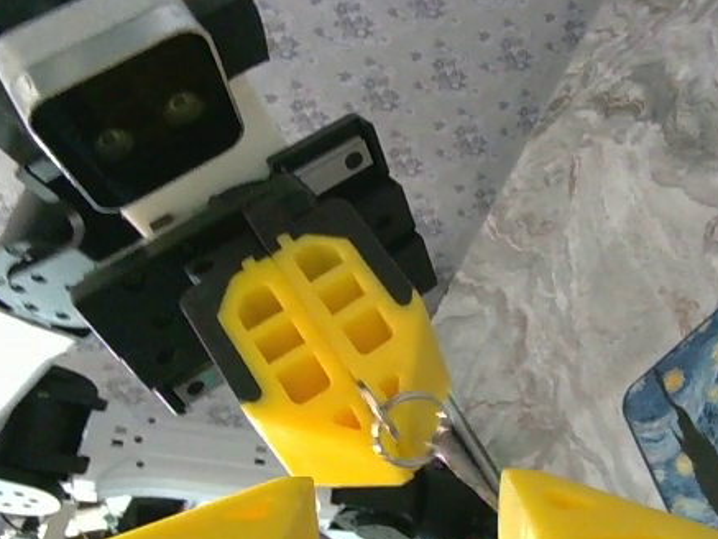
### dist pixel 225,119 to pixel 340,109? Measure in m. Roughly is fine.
0.60

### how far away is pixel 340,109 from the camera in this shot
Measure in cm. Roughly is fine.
74

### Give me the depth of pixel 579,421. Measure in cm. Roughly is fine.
51

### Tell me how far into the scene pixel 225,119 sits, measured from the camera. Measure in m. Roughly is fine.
0.16

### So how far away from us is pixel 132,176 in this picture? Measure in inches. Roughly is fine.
6

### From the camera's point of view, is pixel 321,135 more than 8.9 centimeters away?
yes

